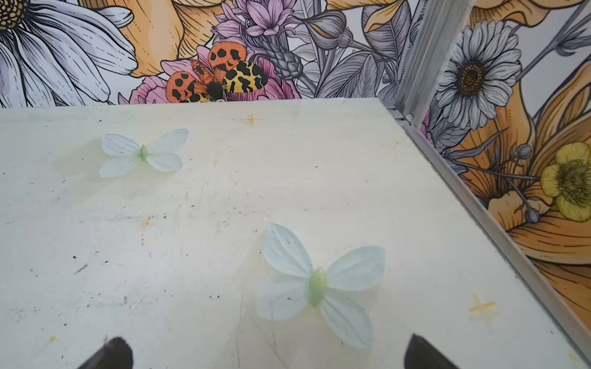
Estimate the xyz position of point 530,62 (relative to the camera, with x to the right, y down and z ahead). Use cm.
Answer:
(23.9, -11.7, 31.7)

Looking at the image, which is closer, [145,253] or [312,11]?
[145,253]

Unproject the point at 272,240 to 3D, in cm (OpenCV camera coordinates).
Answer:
(-2.2, 4.7, 24.4)

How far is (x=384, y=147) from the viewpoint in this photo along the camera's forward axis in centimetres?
35.9

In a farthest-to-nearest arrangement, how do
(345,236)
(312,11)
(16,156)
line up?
(312,11)
(16,156)
(345,236)

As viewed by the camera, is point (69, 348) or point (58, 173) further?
point (58, 173)

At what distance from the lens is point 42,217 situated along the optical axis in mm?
233

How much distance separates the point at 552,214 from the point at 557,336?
129 millimetres

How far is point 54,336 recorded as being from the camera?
0.170 meters

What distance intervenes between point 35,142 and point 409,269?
0.428 metres

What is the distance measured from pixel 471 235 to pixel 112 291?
1.018ft

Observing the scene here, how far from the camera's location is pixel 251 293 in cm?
20.8

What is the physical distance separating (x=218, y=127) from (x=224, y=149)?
4.7 centimetres

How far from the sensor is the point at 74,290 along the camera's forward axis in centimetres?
19.3

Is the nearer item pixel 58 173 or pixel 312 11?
pixel 58 173

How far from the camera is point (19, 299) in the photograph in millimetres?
182

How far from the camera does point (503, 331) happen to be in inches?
8.39

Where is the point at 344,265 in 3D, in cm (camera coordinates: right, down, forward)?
(3.9, 6.3, 23.5)

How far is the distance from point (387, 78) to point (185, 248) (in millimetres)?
397

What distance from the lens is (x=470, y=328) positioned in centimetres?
21.1

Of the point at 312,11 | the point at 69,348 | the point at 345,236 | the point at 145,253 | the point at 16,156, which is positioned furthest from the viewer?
the point at 312,11

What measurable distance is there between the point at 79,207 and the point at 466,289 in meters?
0.345

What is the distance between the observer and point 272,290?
212 mm
